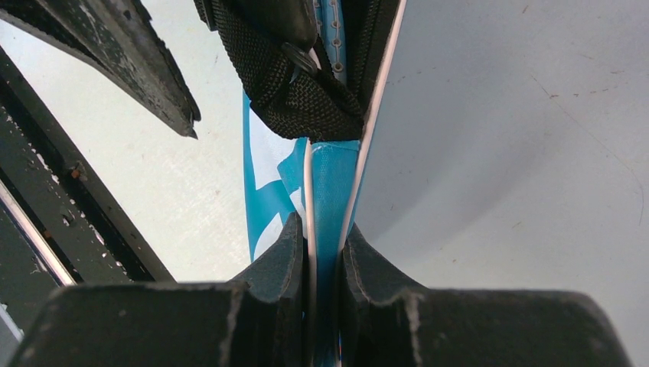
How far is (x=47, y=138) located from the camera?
344 mm

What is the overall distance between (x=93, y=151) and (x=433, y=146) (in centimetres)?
34.1

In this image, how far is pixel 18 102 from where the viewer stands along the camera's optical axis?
346 millimetres

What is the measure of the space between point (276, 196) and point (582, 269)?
0.298 metres

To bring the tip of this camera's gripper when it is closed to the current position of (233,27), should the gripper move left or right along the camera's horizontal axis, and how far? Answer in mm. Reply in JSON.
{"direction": "left", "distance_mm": 27}

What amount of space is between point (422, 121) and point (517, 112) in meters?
0.090

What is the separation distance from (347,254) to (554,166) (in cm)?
29.5

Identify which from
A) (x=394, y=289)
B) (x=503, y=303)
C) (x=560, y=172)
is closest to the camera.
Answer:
(x=503, y=303)

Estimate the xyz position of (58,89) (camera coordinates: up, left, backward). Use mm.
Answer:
(98, 281, -341)

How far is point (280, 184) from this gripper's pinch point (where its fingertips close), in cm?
3.5

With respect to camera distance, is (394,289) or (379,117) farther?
(379,117)

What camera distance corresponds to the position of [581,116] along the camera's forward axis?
30.7cm

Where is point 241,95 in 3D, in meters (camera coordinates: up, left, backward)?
(0.087, 0.085, -0.328)

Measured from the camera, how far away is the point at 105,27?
0.068m

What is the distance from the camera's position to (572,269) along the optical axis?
0.983ft

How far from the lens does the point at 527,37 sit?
1.027ft

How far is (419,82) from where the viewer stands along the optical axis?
31.8cm

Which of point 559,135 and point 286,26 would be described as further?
point 559,135

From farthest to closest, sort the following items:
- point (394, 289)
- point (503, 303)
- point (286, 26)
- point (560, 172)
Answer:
1. point (560, 172)
2. point (286, 26)
3. point (394, 289)
4. point (503, 303)

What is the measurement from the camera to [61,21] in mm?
80

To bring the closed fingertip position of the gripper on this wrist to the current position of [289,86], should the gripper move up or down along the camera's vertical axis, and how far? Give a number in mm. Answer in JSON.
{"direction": "up", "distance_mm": 46}

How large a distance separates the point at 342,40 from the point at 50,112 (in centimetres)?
37.8

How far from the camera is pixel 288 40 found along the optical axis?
0.316 feet

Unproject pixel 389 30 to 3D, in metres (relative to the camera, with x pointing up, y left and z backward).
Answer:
(0.052, -0.021, -0.111)

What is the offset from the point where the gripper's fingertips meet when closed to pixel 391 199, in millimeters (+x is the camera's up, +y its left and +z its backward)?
(2, -62, -163)

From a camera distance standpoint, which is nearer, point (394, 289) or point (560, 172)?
point (394, 289)

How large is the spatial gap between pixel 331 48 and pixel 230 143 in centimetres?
23.6
